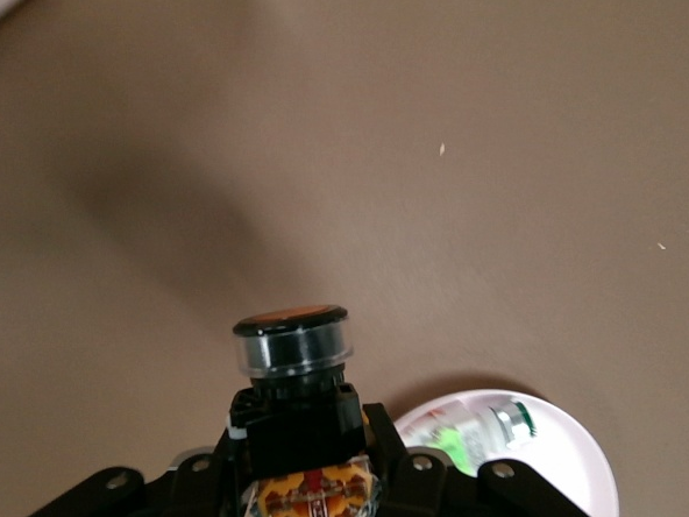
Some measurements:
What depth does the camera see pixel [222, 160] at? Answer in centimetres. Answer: 27.0 centimeters
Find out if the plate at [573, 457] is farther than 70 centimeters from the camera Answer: No
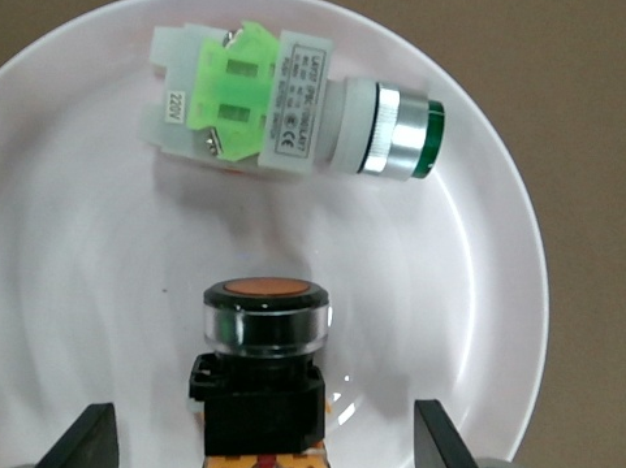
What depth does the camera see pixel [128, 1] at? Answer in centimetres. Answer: 13.5 centimeters
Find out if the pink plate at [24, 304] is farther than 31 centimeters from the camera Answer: No
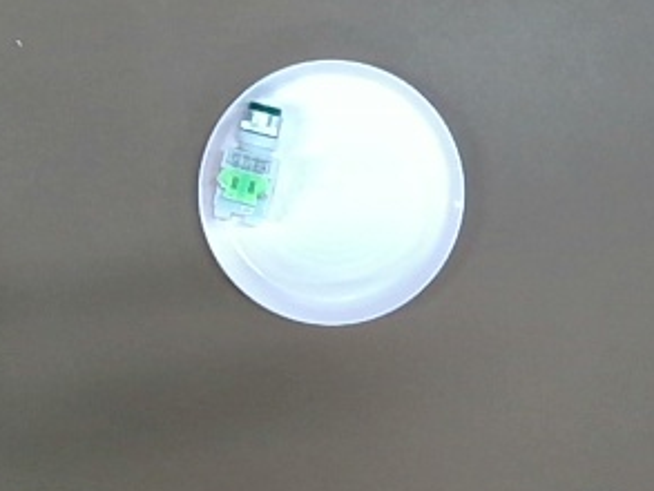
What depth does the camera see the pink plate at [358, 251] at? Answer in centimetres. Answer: 61.7 centimeters
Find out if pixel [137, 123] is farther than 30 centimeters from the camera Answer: Yes
